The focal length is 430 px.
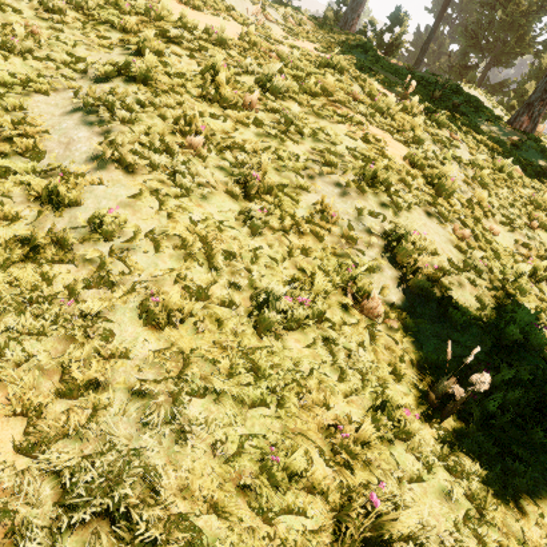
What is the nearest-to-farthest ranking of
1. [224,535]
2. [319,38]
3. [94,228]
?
[224,535] < [94,228] < [319,38]

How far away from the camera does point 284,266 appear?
5259mm

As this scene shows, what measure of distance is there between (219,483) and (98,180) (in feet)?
12.0

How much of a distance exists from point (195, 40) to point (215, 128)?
345cm

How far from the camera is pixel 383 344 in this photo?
5.01 meters

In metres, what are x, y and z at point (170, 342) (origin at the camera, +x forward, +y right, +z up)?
(3.57, -0.90, -0.60)

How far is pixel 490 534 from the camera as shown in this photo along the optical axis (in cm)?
346

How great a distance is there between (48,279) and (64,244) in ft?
1.40

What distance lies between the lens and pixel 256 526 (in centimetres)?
271

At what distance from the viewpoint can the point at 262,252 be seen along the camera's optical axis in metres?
5.06

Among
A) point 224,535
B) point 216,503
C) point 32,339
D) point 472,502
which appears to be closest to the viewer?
point 224,535

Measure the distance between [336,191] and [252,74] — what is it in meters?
3.89

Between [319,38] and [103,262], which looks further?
[319,38]

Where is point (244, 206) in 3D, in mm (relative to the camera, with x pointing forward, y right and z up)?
(5698, -400, 852)

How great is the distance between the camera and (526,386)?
5.31 metres

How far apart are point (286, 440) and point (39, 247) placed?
9.97 feet

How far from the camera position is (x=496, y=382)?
489cm

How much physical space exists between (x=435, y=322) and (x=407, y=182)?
2.80m

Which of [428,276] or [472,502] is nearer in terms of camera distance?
[472,502]

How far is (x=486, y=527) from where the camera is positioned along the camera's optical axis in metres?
3.50

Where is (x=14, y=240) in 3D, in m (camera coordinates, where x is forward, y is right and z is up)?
(4.12, -2.60, 0.32)

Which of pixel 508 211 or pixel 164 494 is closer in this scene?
pixel 164 494

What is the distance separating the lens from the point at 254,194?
5774 mm
